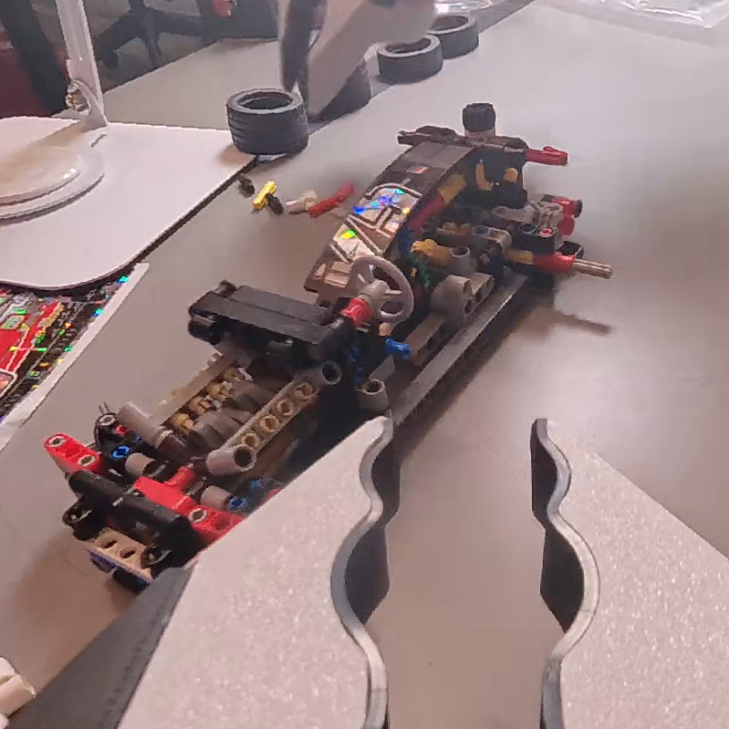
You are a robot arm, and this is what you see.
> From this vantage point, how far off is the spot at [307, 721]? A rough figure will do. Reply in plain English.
Depth: 7 cm.
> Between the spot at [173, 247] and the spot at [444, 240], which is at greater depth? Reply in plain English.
The spot at [173, 247], it's more distant.
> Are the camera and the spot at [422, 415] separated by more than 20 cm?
yes
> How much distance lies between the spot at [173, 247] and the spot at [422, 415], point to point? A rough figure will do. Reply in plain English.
Estimated: 19 cm.
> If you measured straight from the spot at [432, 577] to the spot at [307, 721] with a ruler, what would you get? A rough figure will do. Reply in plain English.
It comes to 14 cm.
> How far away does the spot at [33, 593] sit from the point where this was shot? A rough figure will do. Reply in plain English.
The camera is 23 cm from the spot at [33, 593].
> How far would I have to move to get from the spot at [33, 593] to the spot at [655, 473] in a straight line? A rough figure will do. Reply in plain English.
About 20 cm, straight-line.
